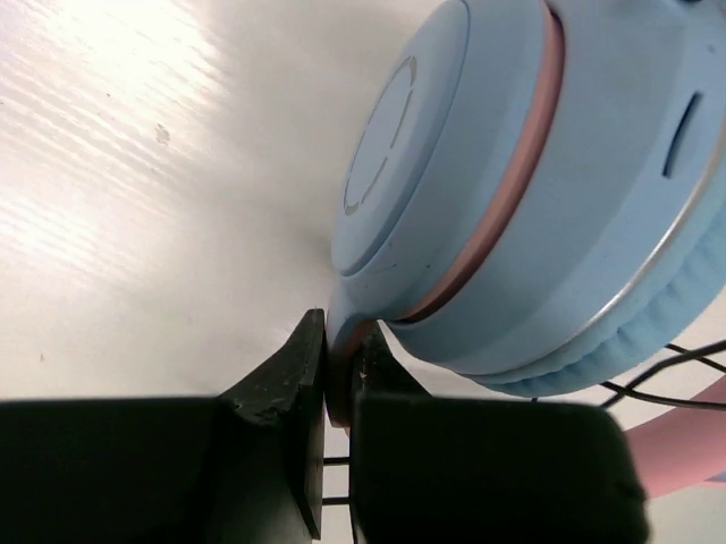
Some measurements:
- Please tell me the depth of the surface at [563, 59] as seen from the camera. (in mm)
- 73 millimetres or so.
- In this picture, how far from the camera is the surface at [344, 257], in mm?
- Close to 115 millimetres.
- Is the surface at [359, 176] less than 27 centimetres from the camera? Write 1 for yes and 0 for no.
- 1
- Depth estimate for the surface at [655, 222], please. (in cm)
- I'd estimate 6.5 centimetres.
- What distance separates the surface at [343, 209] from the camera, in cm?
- Roughly 13.2 centimetres from the viewpoint.
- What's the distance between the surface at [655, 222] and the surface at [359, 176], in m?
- ~0.078 metres
